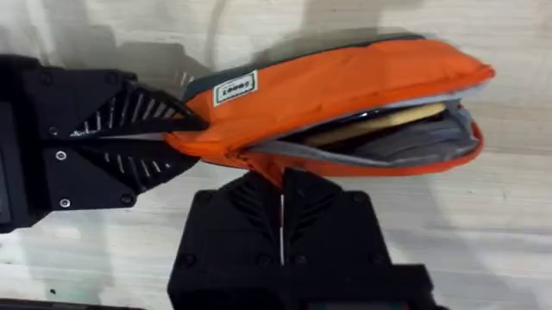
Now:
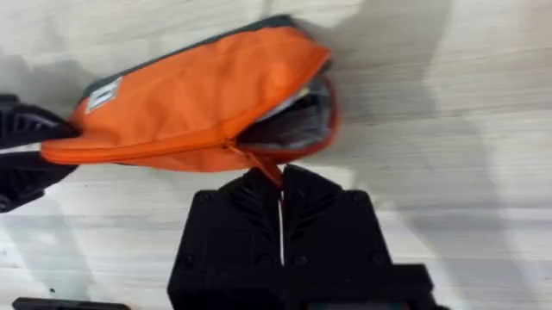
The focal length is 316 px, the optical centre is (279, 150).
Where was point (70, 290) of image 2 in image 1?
[77, 292]
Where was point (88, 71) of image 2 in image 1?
[193, 58]
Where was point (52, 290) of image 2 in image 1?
[52, 291]
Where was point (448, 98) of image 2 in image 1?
[539, 138]
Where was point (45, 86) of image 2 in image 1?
[131, 65]
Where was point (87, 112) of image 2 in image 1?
[215, 104]
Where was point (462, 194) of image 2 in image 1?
[524, 221]
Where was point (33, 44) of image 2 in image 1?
[133, 18]
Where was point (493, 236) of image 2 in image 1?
[537, 259]
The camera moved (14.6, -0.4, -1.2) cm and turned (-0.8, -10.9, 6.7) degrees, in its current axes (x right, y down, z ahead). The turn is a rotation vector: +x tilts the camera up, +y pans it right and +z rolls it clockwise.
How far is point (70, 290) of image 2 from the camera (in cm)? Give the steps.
Same point in image 1: (77, 292)
Lens distortion: small
Corrected for the turn = (77, 292) rotated by (0.8, 10.9, -6.7) degrees = (169, 292)
Parallax in x = 169 - 70 = 99 px
Pixels from centre = 169 - 279 = -110 px
Depth = (focal length * move right - pixels from centre * move ahead) / parallax = (316 * 14.6 - (-110) * (-1.2)) / 99 = (4613.6 - 132) / 99 = 4481.6 / 99 = 45.3 cm
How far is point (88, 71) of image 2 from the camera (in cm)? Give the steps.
Same point in image 1: (193, 58)
Lens distortion: small
Corrected for the turn = (193, 58) rotated by (0.8, 10.9, -6.7) degrees = (245, 63)
Parallax in x = 245 - 88 = 157 px
Pixels from centre = 245 - 279 = -34 px
Depth = (focal length * move right - pixels from centre * move ahead) / parallax = (316 * 14.6 - (-34) * (-1.2)) / 157 = (4613.6 - 40.8) / 157 = 4572.8 / 157 = 29.1 cm
